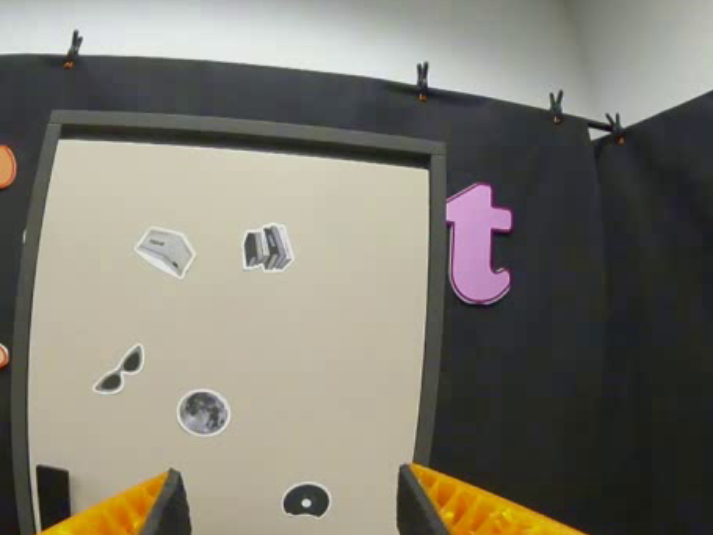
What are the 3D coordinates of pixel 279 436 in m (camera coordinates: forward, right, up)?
(0.427, -0.065, -0.175)

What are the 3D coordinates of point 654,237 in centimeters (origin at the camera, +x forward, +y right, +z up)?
(114.3, 78.5, 7.6)

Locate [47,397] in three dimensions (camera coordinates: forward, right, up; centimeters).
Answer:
(37.1, -26.9, -13.7)

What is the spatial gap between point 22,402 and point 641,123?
1.511 m

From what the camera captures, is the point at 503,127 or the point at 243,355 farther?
the point at 503,127

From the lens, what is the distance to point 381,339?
1.521 ft

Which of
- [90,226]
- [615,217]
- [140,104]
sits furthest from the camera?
[615,217]

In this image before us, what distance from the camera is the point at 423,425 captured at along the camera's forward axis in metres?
0.464

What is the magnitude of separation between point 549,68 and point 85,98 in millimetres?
1895

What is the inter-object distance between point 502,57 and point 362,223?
5.877 ft

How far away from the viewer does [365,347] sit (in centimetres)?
45.9

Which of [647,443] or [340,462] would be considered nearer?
[340,462]

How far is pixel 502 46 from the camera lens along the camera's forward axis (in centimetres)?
188.0

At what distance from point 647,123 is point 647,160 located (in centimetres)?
12.4

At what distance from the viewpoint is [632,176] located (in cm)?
122.5

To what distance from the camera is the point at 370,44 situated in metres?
1.663

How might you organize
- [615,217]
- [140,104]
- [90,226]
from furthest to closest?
[615,217]
[140,104]
[90,226]

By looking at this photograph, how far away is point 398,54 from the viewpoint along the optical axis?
5.566ft

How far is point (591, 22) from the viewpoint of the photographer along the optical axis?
1929mm

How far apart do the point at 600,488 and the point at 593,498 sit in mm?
39

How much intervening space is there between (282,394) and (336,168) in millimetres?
247

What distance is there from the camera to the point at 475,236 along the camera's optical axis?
1.113 metres

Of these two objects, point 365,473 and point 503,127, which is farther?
point 503,127
